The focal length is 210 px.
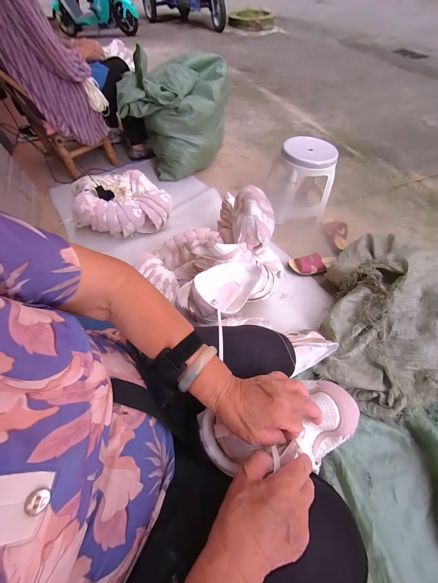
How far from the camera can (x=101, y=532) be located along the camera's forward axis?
192mm

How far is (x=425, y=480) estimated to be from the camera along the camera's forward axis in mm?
578

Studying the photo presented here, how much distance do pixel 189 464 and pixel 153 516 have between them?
0.076 meters

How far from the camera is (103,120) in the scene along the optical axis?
3.662 ft

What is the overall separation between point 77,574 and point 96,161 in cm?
171.0

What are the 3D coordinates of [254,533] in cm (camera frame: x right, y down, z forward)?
(3.1, 20.9, 18.3)

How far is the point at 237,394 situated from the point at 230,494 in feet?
0.292

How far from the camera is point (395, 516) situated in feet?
1.757

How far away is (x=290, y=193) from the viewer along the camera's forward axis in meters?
0.988

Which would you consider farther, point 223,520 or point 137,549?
point 137,549

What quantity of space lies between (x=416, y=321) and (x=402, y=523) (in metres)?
0.542

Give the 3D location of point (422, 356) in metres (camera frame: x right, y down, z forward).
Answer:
(0.656, 0.211, 0.686)

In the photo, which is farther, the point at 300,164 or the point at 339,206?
the point at 339,206

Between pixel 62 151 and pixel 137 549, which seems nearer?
pixel 137 549

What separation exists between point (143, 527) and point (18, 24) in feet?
4.874

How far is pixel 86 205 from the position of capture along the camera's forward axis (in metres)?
0.907

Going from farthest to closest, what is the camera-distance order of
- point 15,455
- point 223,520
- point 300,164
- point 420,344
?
1. point 300,164
2. point 420,344
3. point 223,520
4. point 15,455

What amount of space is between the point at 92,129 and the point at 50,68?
25.1cm

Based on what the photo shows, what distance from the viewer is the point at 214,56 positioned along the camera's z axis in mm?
1124

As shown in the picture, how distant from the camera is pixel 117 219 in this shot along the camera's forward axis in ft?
3.029

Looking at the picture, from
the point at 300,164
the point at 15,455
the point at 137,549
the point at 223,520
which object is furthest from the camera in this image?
the point at 300,164

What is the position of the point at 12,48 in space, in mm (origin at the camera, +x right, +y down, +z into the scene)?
(-802, -943, 824)

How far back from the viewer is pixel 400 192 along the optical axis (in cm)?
126.7
